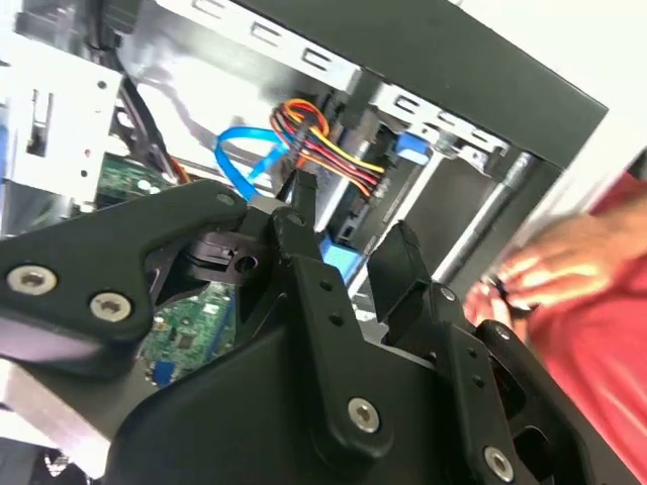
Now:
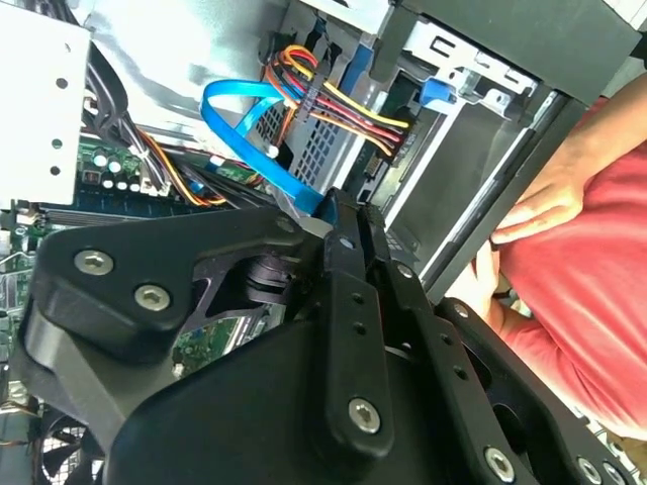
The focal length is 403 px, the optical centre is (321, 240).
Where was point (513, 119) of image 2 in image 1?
[491, 176]
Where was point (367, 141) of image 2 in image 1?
[351, 183]
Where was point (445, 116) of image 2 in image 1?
[422, 167]
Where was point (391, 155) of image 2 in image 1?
[369, 195]
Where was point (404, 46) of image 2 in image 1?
[370, 101]
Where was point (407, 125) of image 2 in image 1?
[383, 170]
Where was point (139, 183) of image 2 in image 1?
hidden
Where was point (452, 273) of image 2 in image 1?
hidden
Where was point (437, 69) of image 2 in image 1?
[407, 123]
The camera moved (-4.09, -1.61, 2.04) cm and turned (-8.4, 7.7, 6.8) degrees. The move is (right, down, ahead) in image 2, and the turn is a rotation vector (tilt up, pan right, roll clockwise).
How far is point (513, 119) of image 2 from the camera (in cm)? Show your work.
Same point in image 1: (491, 176)
Lens distortion: small
Corrected for the turn = (491, 176) rotated by (8.4, -7.7, -6.8) degrees = (423, 101)
Shift in x = 423 - 513 = -90 px
Pixels from centre = 423 - 321 = 102 px
Depth = (focal length × move right - pixels from centre × move ahead) / shift = (403 × (-4.09) - 102 × 2.04) / (-90) = (-1648.27 - 208.08) / (-90) = -1856.35 / (-90) = 20.6 cm
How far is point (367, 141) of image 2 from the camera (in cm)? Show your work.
Same point in image 1: (351, 183)
Lens distortion: small
Corrected for the turn = (351, 183) rotated by (8.4, -7.7, -6.8) degrees = (286, 121)
Shift in x = 286 - 367 = -81 px
Pixels from centre = 286 - 321 = -35 px
Depth = (focal length × move right - pixels from centre × move ahead) / shift = (403 × (-4.09) - (-35) × 2.04) / (-81) = (-1648.27 - (-71.4)) / (-81) = -1576.87 / (-81) = 19.5 cm
